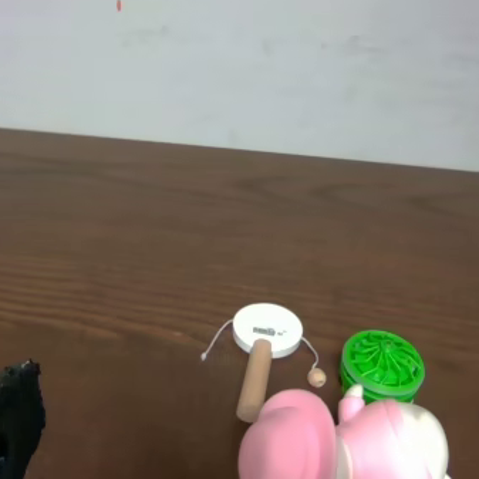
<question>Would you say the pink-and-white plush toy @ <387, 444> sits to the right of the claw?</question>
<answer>yep</answer>
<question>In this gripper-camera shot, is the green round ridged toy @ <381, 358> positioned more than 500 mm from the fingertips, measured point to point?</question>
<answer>nope</answer>
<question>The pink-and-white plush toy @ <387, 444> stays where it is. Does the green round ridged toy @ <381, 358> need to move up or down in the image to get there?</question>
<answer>down</answer>
